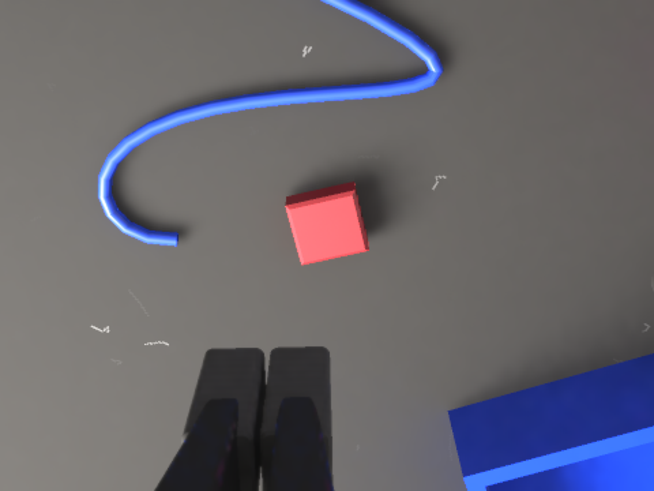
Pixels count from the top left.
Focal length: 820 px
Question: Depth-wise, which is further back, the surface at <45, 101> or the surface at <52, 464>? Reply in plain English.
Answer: Farther: the surface at <52, 464>

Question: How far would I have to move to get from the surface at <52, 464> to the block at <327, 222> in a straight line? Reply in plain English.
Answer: Just about 175 mm.

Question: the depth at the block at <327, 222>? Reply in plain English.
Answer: Approximately 310 mm.

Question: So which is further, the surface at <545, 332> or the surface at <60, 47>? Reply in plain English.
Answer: The surface at <545, 332>, I'd say.

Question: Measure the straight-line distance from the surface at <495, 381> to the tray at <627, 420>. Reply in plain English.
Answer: roughly 58 mm

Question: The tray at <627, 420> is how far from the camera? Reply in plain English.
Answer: Depth: 317 mm.

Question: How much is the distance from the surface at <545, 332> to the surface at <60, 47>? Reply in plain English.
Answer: The distance is about 222 mm.

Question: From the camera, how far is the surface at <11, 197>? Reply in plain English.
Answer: About 319 mm.

